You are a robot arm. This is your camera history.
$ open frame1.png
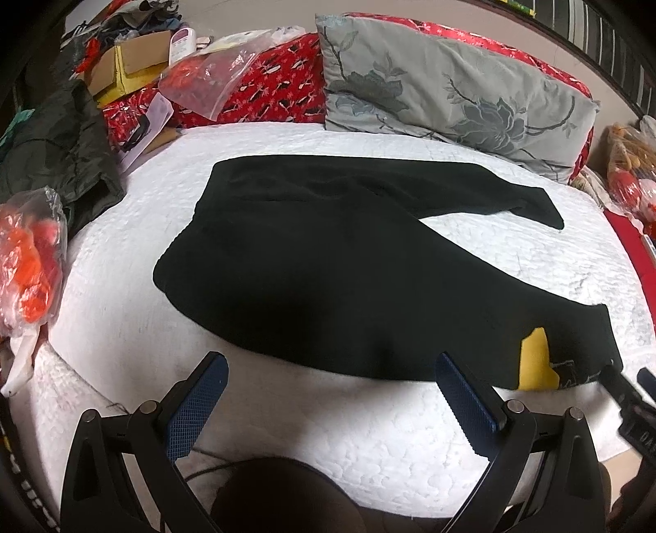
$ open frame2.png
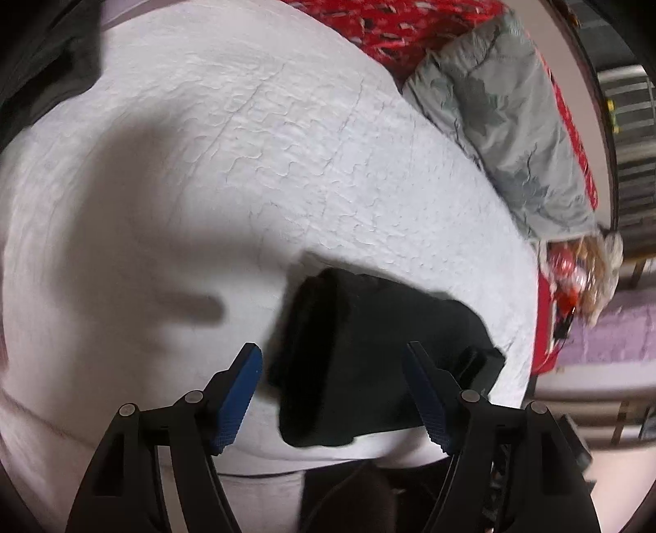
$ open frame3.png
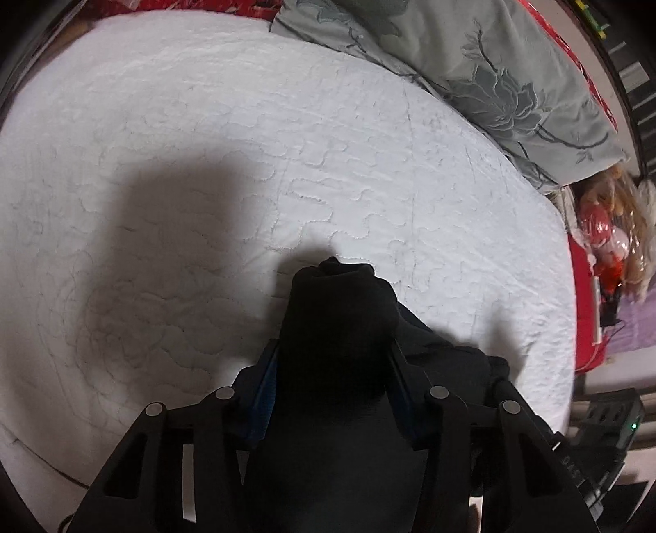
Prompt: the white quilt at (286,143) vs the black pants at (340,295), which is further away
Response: the white quilt

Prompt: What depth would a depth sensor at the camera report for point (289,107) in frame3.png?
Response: approximately 17.6 cm

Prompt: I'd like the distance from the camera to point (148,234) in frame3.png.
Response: approximately 11.8 cm

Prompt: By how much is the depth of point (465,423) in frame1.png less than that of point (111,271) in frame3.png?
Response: 3.0 cm

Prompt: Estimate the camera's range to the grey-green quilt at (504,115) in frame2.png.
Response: approximately 29.7 cm

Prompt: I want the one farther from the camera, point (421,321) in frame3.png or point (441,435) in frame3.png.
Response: point (421,321) in frame3.png

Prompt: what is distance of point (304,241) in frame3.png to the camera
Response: approximately 15.6 cm

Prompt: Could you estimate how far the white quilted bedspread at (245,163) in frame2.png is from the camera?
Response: approximately 21.6 cm

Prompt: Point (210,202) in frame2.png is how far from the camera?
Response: approximately 19.7 cm

